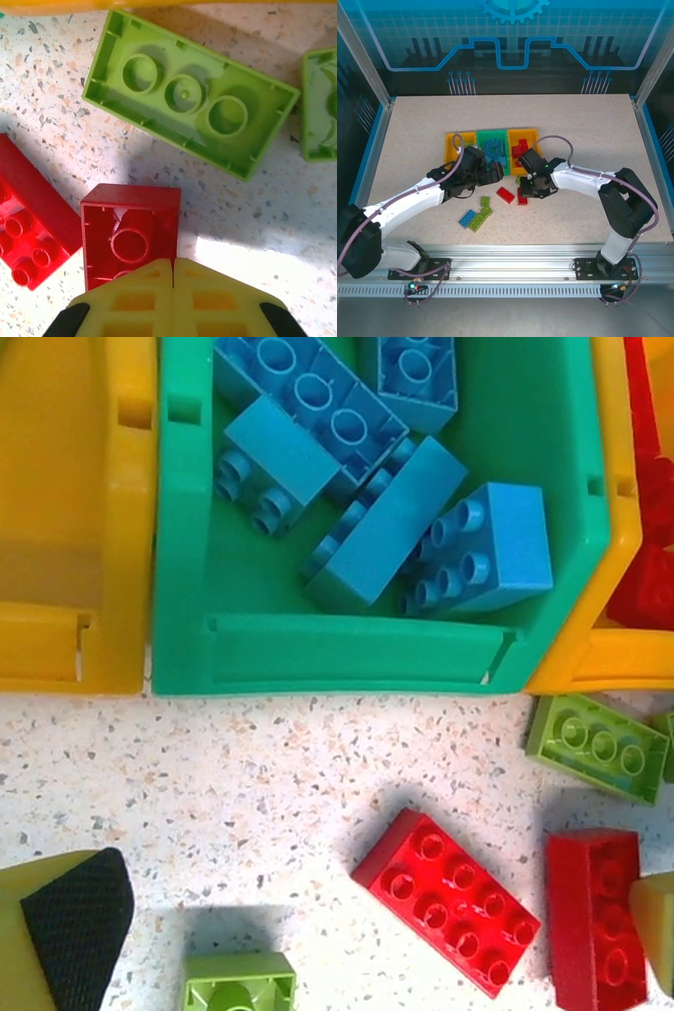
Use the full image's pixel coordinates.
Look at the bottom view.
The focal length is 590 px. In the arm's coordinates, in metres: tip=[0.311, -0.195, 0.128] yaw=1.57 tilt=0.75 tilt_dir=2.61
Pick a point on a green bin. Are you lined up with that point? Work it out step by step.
Green bin: at (343, 647)
Spot straight below the gripper: (265, 817)
Gap right in the picture: about 0.012 m
Gap up in the picture: about 0.052 m
Picture right, in the arm's axes = (cos(yaw), sin(yaw)) = (cos(1.57), sin(1.57)) = (0.001, 1.000)
Picture up, in the arm's axes = (-sin(yaw), cos(yaw)) = (-1.000, 0.001)
Move = gap right * picture right + gap up * picture up = 0.012 * (0.001, 1.000) + 0.052 * (-1.000, 0.001) = (-0.052, 0.012) m
New position = tip + move = (0.311, -0.195) + (-0.052, 0.012) = (0.259, -0.183) m
Length of the move = sqrt((-0.052)^2 + 0.012^2) = 0.053 m
Lined up (within 0.02 m)? 0.053 >= 0.02, so no
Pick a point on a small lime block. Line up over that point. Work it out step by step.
Small lime block: at (237, 999)
Spot straight below the gripper: (265, 817)
Gap right in the picture: about -0.010 m
Gap up in the picture: about -0.050 m
Picture right, in the arm's axes = (cos(yaw), sin(yaw)) = (cos(1.57), sin(1.57)) = (0.001, 1.000)
Picture up, in the arm's axes = (-sin(yaw), cos(yaw)) = (-1.000, 0.001)
Move = gap right * picture right + gap up * picture up = -0.010 * (0.001, 1.000) + (-0.050) * (-1.000, 0.001) = (0.050, -0.010) m
New position = tip + move = (0.311, -0.195) + (0.050, -0.010) = (0.361, -0.205) m
Length of the move = sqrt(0.050^2 + (-0.010)^2) = 0.051 m
Lined up before the move (within 0.02 m)? 0.051 >= 0.02, so no
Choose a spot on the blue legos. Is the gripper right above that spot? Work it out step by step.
Blue legos: at (374, 534)
Spot straight below the gripper: (265, 817)
Gap right in the picture: about 0.024 m
Gap up in the picture: about 0.090 m
Picture right, in the arm's axes = (cos(yaw), sin(yaw)) = (cos(1.57), sin(1.57)) = (0.001, 1.000)
Picture up, in the arm's axes = (-sin(yaw), cos(yaw)) = (-1.000, 0.001)
Move = gap right * picture right + gap up * picture up = 0.024 * (0.001, 1.000) + 0.090 * (-1.000, 0.001) = (-0.090, 0.024) m
New position = tip + move = (0.311, -0.195) + (-0.090, 0.024) = (0.221, -0.171) m
Length of the move = sqrt((-0.090)^2 + 0.024^2) = 0.093 m
Lined up (within 0.02 m)? 0.093 >= 0.02, so no
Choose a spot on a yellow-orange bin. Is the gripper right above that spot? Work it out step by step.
Yellow-orange bin: at (26, 504)
Spot straight below the gripper: (265, 817)
Gap right in the picture: about -0.078 m
Gap up in the picture: about 0.096 m
Picture right, in the arm's axes = (cos(yaw), sin(yaw)) = (cos(1.57), sin(1.57)) = (0.001, 1.000)
Picture up, in the arm's axes = (-sin(yaw), cos(yaw)) = (-1.000, 0.001)
Move = gap right * picture right + gap up * picture up = -0.078 * (0.001, 1.000) + 0.096 * (-1.000, 0.001) = (-0.096, -0.078) m
New position = tip + move = (0.311, -0.195) + (-0.096, -0.078) = (0.215, -0.273) m
Length of the move = sqrt((-0.096)^2 + (-0.078)^2) = 0.124 m
Lined up (within 0.02 m)? 0.124 >= 0.02, so no
